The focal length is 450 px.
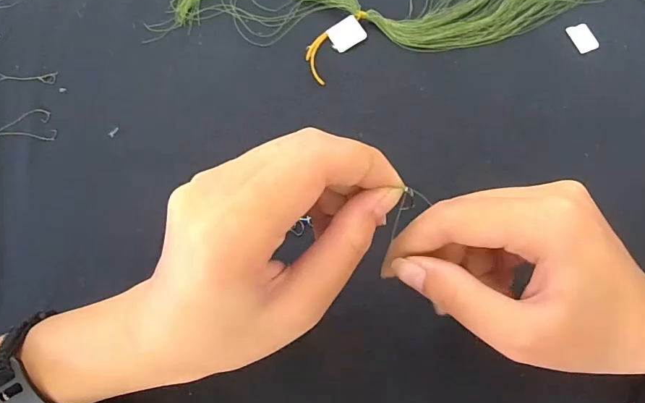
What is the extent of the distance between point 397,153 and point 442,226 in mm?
85

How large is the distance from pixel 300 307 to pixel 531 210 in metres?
0.085

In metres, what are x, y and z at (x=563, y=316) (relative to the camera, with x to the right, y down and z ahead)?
(0.078, 0.042, 0.131)

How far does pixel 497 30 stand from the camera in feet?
0.816

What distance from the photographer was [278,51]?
25.8cm

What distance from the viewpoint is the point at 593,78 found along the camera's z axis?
0.774ft

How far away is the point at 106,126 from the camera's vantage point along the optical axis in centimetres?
25.7

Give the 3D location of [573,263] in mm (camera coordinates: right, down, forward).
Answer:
(82, 23, 130)

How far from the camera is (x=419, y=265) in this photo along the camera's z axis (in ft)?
0.533

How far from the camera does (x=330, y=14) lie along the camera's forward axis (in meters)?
0.262

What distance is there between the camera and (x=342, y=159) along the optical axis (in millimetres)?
135

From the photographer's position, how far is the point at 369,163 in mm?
143

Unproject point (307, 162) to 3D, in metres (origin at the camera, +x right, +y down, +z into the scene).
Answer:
(-0.004, -0.011, 0.129)

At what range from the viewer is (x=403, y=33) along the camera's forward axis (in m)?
0.253
